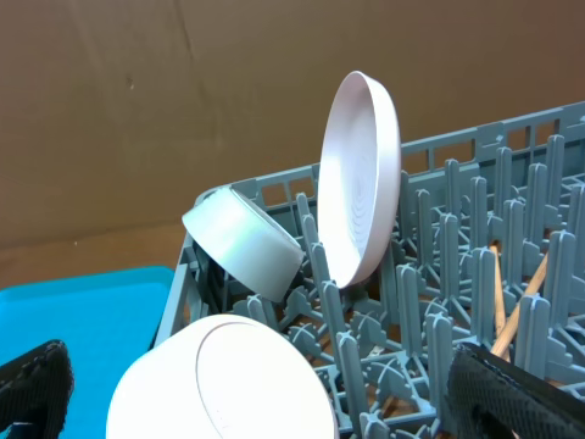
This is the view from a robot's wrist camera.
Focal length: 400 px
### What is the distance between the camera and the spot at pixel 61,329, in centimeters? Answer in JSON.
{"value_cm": 43.2}

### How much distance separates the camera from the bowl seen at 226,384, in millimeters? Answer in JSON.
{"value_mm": 180}

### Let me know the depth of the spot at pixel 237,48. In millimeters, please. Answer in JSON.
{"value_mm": 529}

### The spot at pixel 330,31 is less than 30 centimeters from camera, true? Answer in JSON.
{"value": false}

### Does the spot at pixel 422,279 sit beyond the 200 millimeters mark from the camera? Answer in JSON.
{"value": true}

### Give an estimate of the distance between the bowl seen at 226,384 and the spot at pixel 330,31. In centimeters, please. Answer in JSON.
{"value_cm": 47.2}

